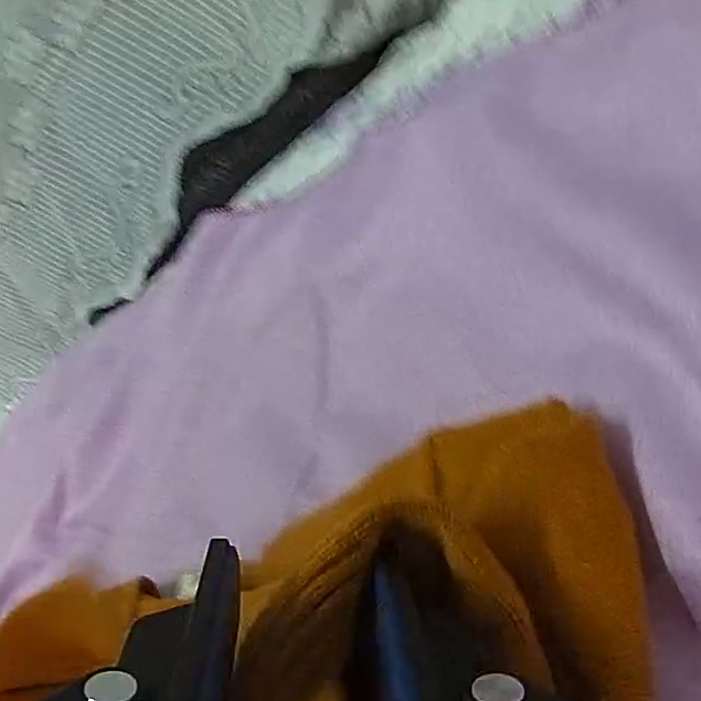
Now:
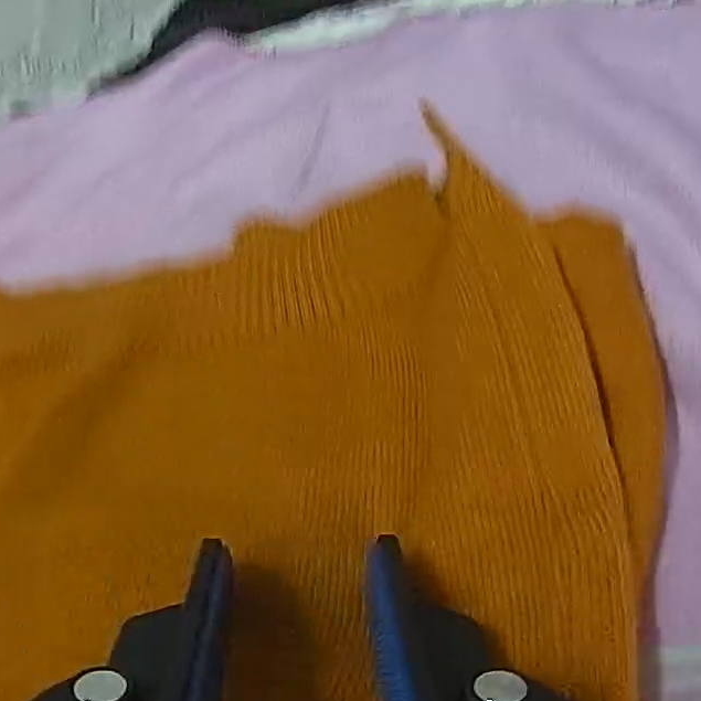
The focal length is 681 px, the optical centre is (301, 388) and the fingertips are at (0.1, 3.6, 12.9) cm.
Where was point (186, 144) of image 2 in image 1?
[223, 349]
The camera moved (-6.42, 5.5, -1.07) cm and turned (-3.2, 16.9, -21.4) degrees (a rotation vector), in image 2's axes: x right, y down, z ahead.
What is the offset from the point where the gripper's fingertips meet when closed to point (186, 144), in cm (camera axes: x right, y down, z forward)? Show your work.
In image 1: (223, 349)
Lens distortion: large, but it mostly cancels out here
Without the rotation = (223, 349) rotated by (3.2, -16.9, 21.4) degrees = (39, 239)
Shift in x = 39 - 186 = -147 px
Pixels from centre = 39 - 301 = -262 px
Depth = (focal length × move right - pixels from centre × move ahead) / shift = (681 × (-6.42) - (-262) × (-1.07)) / (-147) = (-4372.02 - 280.34) / (-147) = -4652.36 / (-147) = 31.6 cm
Right of the camera ≈ -5.7 cm
Down from the camera ≈ -12.0 cm
From the fingertips = (right, down, depth) - fingertips = (-5.7, -12.0, 31.6) - (0.1, 3.6, 12.9) = (-5.8, -15.6, 18.7) cm
Would the fingertips close on that exact spot? no
